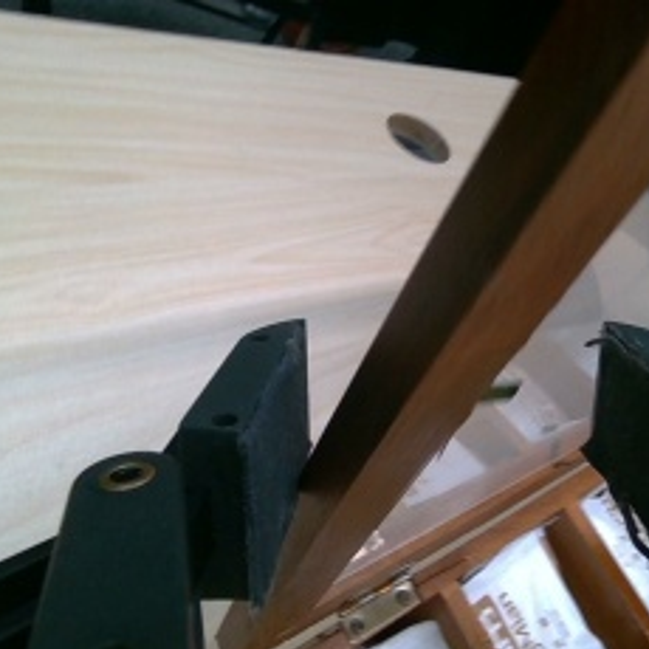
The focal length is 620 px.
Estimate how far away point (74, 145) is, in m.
0.270
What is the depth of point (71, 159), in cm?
26.5
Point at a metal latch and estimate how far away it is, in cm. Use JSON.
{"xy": [393, 599], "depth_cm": 16.7}
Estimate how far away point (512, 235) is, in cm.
6.1
